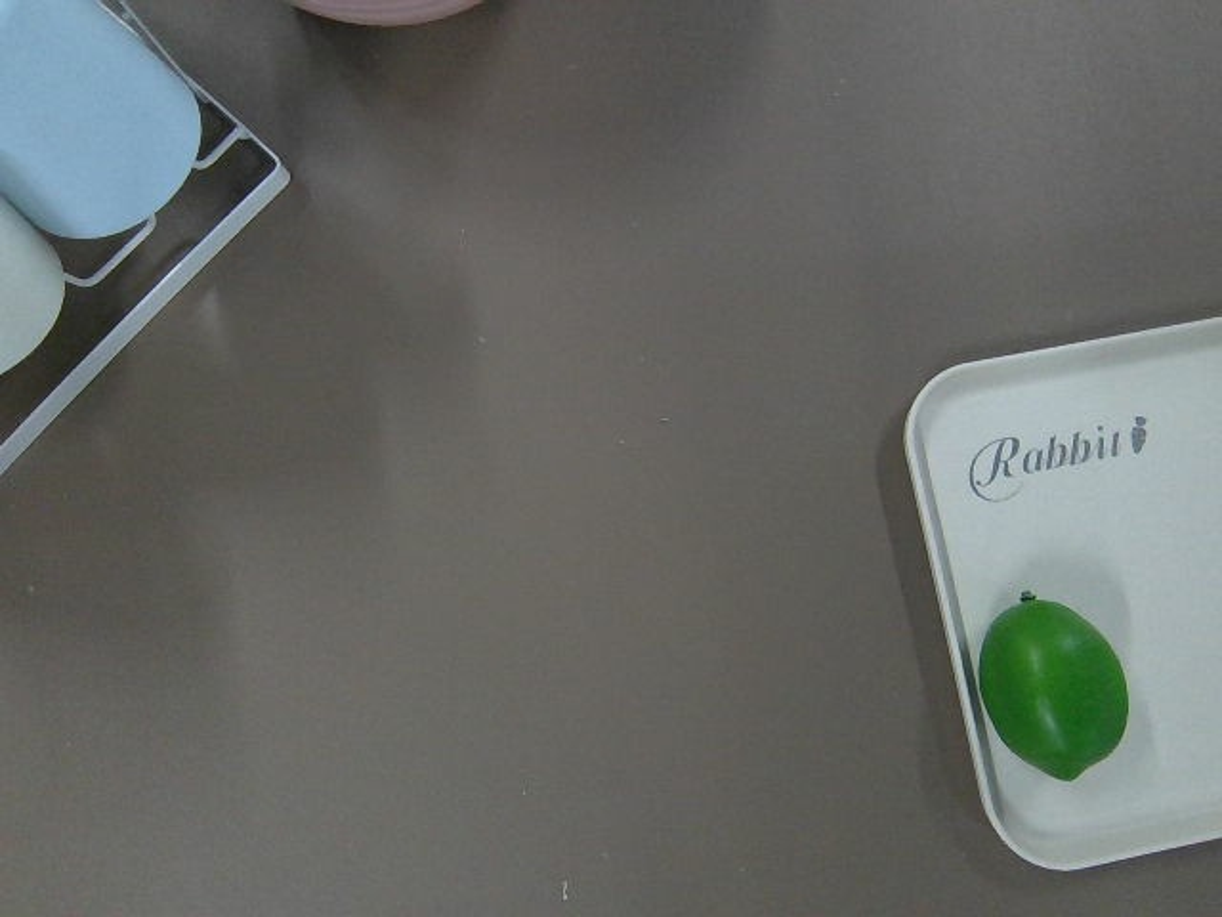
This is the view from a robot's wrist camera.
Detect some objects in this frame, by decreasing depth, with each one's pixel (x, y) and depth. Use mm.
- white tray: [1085, 476], 404 mm
- white wire rack: [115, 285], 399 mm
- green lime: [1053, 688], 351 mm
- white cup: [31, 274], 311 mm
- light blue cup: [98, 132], 300 mm

